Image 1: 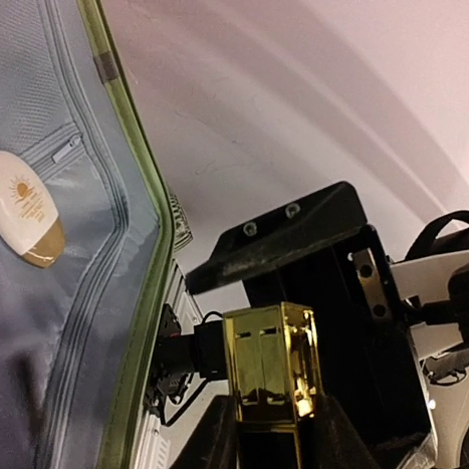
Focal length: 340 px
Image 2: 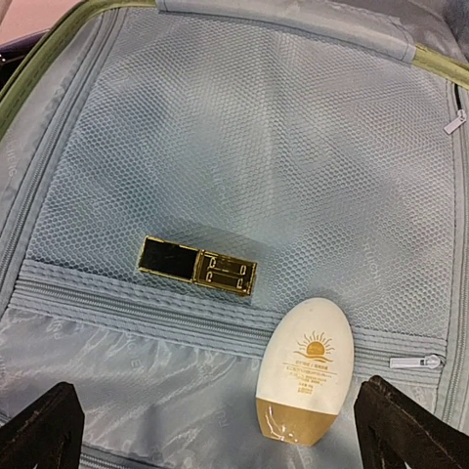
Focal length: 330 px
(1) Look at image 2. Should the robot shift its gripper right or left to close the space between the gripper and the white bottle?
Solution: Right.
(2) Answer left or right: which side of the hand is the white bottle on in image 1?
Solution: Left.
